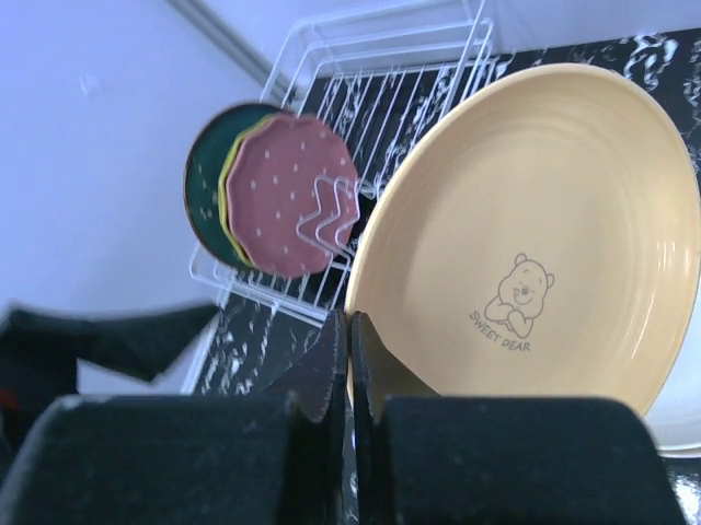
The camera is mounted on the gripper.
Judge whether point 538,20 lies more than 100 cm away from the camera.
nope
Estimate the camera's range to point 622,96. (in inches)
Its depth is about 5.9 in.
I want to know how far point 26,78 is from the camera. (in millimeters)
514 mm, roughly.
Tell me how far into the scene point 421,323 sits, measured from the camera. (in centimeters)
16.4 cm, roughly.
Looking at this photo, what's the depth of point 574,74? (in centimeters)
Point 574,74 sits about 14.2 cm away.
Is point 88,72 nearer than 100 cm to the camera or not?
yep
